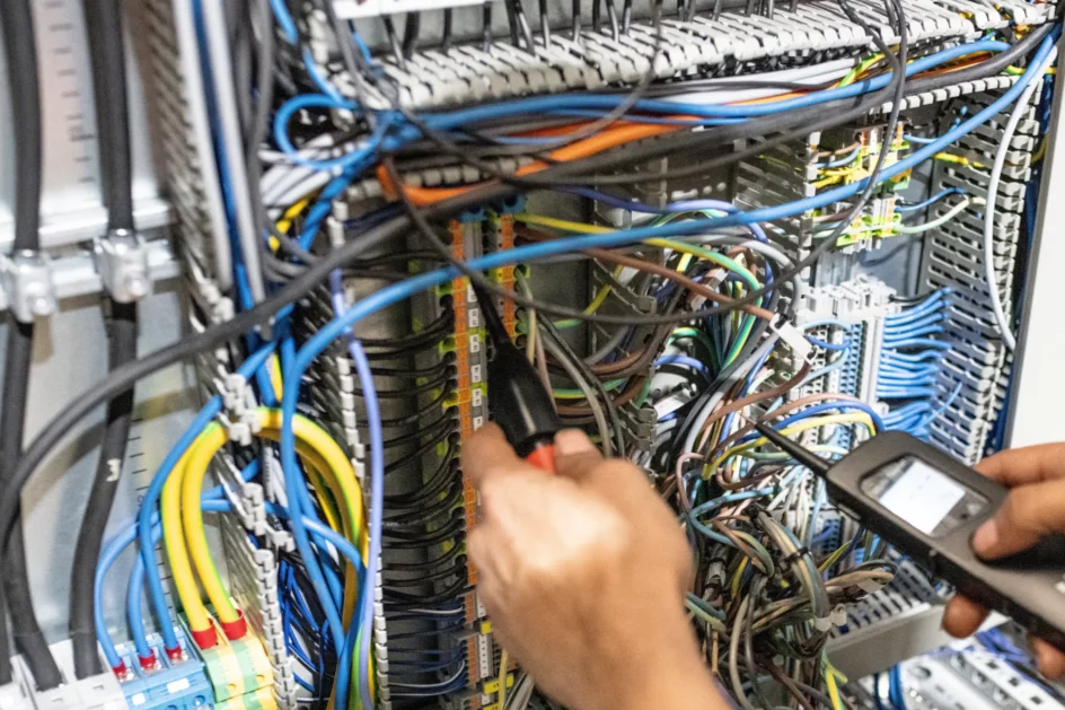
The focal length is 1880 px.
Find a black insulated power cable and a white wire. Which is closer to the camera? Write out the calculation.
Black insulated power cable: pixel (317, 277), depth: about 89.9 cm
White wire: pixel (993, 202), depth: about 111.2 cm
Depths: 89.9 < 111.2
Closer to the camera: black insulated power cable
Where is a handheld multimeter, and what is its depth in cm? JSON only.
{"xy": [1035, 577], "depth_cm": 98.0}
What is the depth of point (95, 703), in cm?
97.4
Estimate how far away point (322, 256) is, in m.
0.922
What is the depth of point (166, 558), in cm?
105.4
